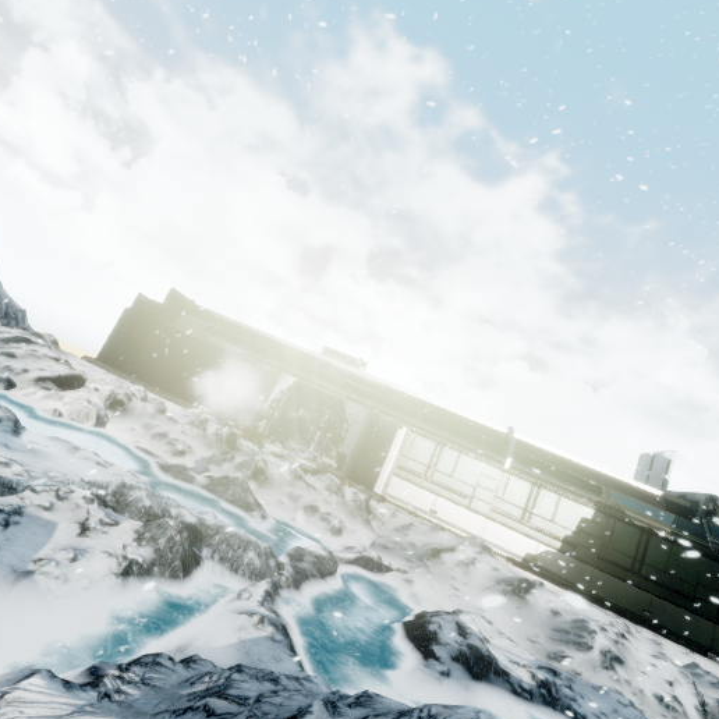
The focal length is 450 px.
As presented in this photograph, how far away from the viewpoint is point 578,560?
50.0 feet

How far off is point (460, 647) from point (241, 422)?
12.4 m

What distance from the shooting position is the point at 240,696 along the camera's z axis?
325 cm

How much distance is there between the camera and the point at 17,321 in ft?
61.3

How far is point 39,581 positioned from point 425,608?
7.53m

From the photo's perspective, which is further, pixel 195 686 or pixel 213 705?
pixel 195 686

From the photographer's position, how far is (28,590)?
4.49m

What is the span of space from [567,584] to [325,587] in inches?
418

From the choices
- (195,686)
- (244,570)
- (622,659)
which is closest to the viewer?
(195,686)

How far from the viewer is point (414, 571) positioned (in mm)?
11406

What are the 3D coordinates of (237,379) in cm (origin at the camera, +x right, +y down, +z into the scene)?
(-517, 88, 1897)

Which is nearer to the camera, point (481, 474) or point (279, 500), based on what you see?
point (279, 500)

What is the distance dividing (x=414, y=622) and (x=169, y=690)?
547 centimetres

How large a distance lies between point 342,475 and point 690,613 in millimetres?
11904

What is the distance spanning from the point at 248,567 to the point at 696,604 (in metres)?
15.0

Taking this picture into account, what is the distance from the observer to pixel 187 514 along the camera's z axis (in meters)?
7.56

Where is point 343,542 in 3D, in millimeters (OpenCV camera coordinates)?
(-413, 4697, 11657)

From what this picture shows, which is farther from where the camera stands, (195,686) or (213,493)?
(213,493)

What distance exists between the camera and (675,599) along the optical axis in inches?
572

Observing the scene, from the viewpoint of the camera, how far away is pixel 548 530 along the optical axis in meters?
15.6

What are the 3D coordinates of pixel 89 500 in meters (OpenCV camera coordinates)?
(-3.70, 1.94, 6.21)

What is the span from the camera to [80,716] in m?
2.99

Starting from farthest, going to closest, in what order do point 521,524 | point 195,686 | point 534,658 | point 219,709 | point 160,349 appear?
point 160,349 > point 521,524 > point 534,658 > point 195,686 > point 219,709
